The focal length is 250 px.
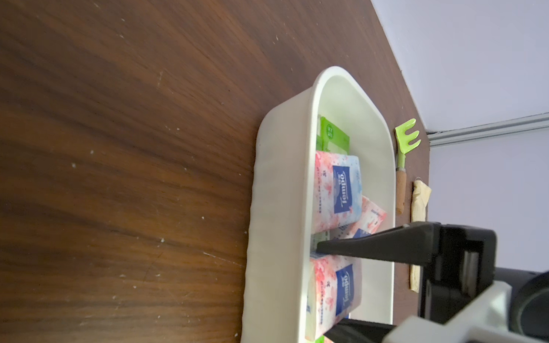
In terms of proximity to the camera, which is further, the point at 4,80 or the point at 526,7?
the point at 526,7

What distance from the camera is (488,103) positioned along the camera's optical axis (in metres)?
0.662

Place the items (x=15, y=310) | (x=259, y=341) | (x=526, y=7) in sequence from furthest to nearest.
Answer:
(x=526, y=7), (x=259, y=341), (x=15, y=310)

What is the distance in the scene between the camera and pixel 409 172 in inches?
23.51

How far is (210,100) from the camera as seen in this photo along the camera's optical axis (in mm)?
183

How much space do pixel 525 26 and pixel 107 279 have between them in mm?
702

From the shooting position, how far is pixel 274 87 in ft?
0.781

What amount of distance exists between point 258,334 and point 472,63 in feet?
2.201

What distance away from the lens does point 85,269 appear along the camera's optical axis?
0.114 m

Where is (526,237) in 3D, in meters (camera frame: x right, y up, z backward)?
(0.628, -0.156, -0.605)

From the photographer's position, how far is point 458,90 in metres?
0.636

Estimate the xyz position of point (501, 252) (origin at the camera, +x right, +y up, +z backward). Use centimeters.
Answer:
(58.6, -19.7, -62.0)

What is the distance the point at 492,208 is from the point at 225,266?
31.24 inches

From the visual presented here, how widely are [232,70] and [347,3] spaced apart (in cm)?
26.9

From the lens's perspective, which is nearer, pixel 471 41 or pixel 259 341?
pixel 259 341

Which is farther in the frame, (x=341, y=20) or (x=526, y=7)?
(x=526, y=7)

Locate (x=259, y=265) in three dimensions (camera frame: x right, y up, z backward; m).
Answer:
(-0.011, -0.063, -0.170)

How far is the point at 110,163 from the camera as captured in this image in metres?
0.130

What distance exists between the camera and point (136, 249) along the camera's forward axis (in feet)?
0.435

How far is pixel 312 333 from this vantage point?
0.154m

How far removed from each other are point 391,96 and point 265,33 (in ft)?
1.220

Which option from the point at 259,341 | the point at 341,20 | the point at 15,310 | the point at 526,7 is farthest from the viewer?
the point at 526,7

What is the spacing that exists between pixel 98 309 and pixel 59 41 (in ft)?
0.390
